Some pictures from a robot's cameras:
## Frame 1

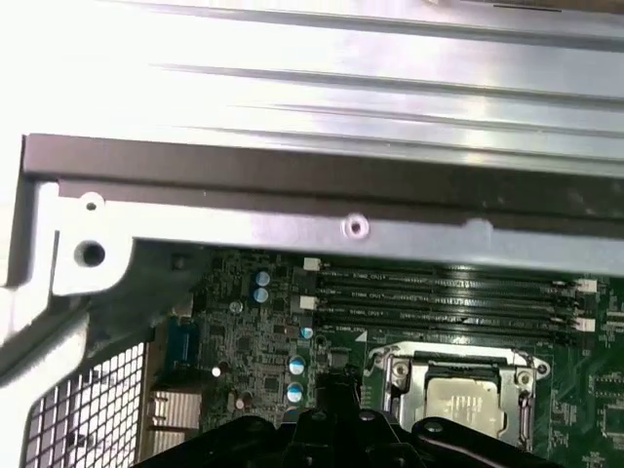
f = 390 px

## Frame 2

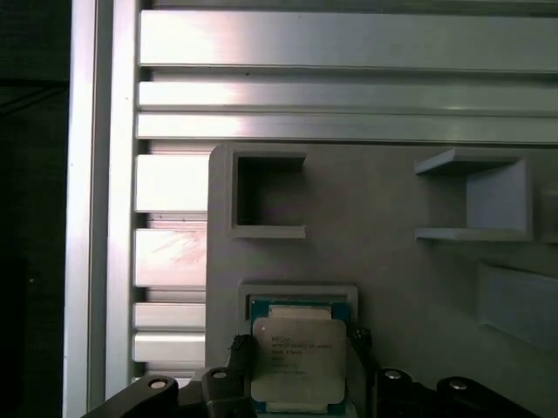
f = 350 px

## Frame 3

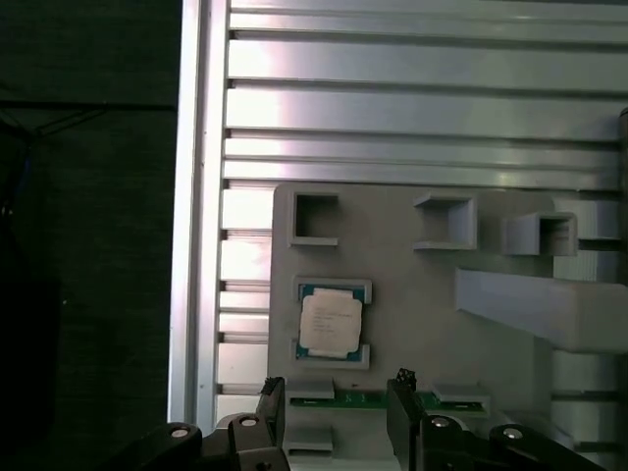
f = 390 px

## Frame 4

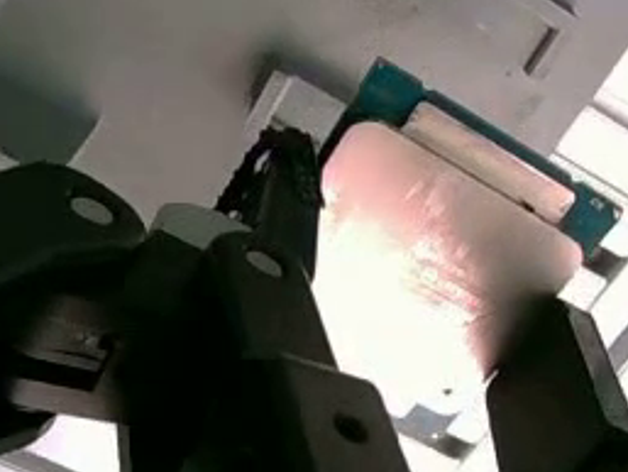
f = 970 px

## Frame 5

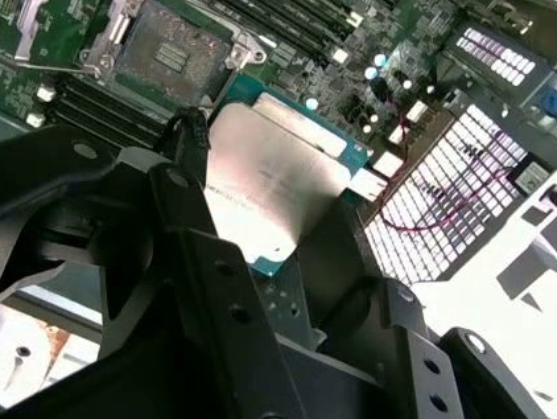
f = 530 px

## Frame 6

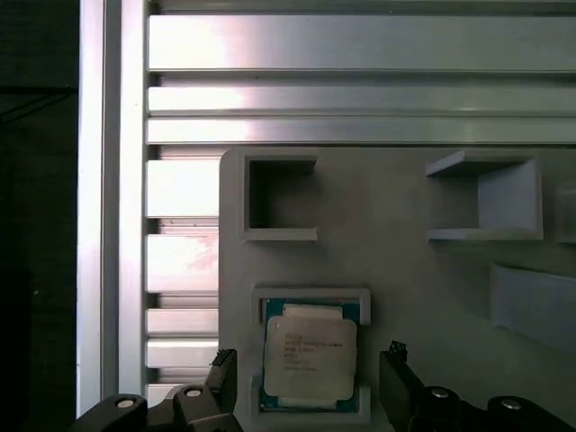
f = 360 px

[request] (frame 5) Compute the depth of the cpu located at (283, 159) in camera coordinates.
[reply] 0.148 metres
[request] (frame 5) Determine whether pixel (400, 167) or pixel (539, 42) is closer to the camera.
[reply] Pixel (539, 42)
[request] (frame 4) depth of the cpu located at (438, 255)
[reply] 0.148 metres
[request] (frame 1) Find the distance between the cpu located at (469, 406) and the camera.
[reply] 0.212 metres
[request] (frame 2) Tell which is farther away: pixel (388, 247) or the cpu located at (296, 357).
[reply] Pixel (388, 247)
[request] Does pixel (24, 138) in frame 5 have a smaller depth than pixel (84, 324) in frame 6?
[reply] Yes
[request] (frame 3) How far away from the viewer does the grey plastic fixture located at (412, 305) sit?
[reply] 0.296 metres
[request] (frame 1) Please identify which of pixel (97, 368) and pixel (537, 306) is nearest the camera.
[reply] Pixel (97, 368)
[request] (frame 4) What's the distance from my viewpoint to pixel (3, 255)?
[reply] 0.097 metres
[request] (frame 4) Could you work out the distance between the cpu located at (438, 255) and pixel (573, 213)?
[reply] 0.021 metres
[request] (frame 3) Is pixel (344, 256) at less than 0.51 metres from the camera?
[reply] Yes
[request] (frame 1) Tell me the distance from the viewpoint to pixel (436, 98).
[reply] 0.250 metres
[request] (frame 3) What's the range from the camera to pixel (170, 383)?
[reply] 0.298 metres
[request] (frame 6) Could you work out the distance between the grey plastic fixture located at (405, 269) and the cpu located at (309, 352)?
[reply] 0.065 metres
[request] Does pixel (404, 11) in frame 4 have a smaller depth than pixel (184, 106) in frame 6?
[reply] No
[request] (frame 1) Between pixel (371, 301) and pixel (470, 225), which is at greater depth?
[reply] Pixel (371, 301)
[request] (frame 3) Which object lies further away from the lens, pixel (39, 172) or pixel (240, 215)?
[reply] Pixel (39, 172)
